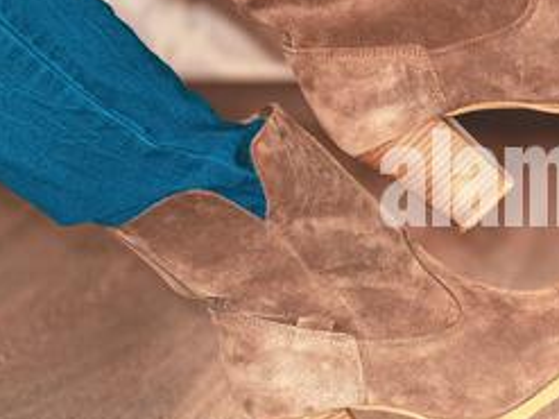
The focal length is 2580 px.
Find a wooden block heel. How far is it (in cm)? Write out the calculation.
Pixel: (446, 170)
Endpoints: (385, 146), (503, 198)
Span in the image = sqrt((503 - 385)**2 + (198 - 146)**2) = 129 px
True span ~ 7.4 cm
Distance = focal length * true span / span in the image = 2580 * 7.4 / 129 = 148.0 cm
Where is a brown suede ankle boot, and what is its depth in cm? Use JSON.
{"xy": [367, 318], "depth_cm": 152.4}
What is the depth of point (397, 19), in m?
1.476
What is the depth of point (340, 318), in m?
1.521
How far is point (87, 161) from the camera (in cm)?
143.9
